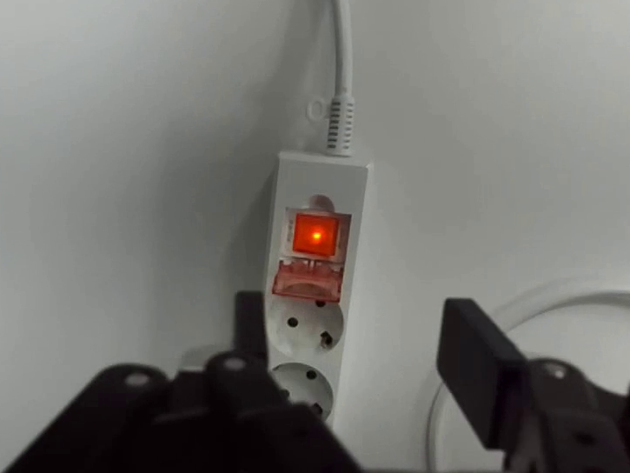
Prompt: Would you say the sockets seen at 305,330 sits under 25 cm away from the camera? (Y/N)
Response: N

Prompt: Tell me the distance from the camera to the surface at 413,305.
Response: about 36.3 cm

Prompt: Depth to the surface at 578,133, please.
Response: about 34.4 cm

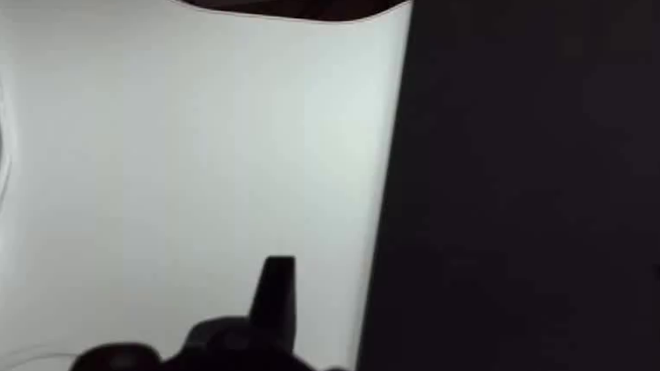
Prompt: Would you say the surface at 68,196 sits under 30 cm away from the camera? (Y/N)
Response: N

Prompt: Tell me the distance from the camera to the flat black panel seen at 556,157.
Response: about 53.4 cm

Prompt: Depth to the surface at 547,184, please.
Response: about 54.0 cm

